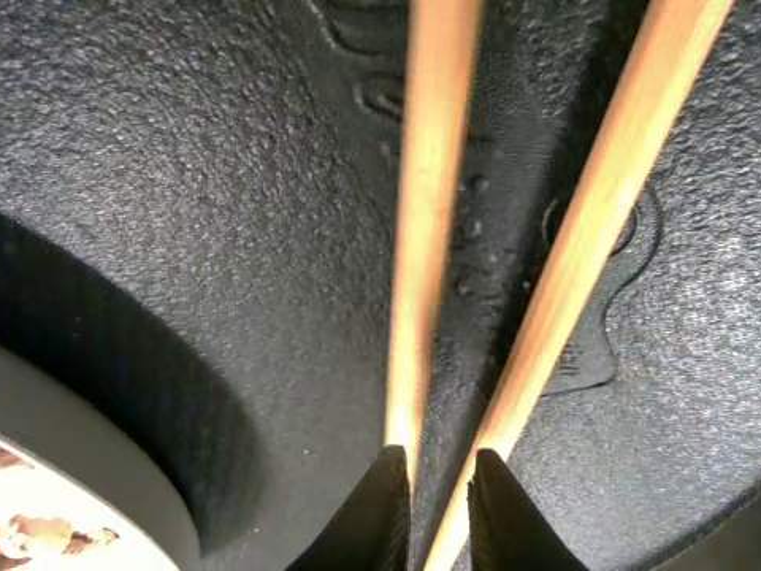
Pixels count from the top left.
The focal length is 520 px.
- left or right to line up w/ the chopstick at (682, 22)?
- right
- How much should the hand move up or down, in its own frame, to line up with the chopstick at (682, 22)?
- up: 0.074 metres
